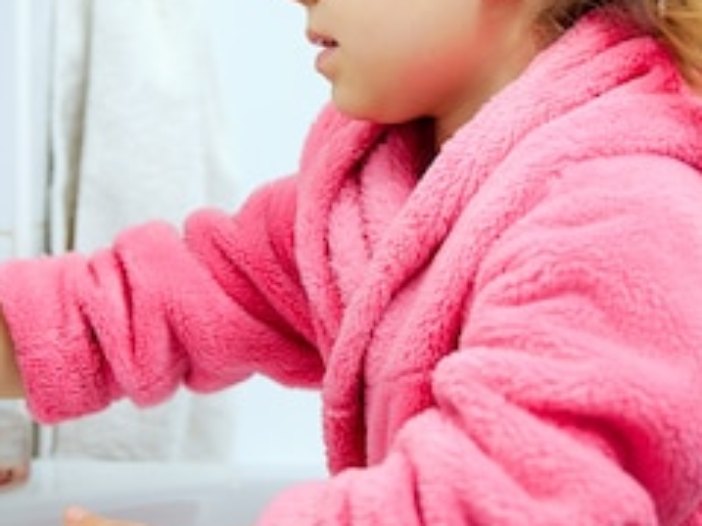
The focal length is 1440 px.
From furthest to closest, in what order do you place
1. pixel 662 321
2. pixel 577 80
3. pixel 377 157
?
pixel 377 157
pixel 577 80
pixel 662 321

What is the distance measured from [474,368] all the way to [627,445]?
0.07 m

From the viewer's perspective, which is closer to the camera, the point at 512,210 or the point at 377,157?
the point at 512,210

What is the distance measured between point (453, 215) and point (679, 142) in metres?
0.11

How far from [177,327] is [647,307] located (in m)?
0.40

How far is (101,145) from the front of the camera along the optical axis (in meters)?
1.21

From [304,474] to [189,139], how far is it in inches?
15.5

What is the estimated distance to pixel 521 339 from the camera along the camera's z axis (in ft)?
1.95

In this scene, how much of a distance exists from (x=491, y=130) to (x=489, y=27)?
0.30 ft

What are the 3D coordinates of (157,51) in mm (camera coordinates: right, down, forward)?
(-170, -186, 1256)

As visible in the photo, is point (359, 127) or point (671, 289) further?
point (359, 127)

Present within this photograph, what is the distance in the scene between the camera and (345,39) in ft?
2.48

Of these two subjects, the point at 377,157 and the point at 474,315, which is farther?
the point at 377,157

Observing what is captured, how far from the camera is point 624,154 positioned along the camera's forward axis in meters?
0.66

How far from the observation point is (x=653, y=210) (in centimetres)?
62

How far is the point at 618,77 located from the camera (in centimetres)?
70

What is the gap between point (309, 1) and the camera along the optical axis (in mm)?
764

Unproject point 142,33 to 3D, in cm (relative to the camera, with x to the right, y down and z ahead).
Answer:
(-18, -20, 124)

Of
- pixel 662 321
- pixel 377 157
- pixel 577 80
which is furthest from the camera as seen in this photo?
pixel 377 157

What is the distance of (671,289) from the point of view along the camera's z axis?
1.97 feet

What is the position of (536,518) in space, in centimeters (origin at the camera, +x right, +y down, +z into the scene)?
(7, 10, 55)

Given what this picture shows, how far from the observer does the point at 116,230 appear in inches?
47.8

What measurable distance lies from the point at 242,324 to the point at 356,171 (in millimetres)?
141
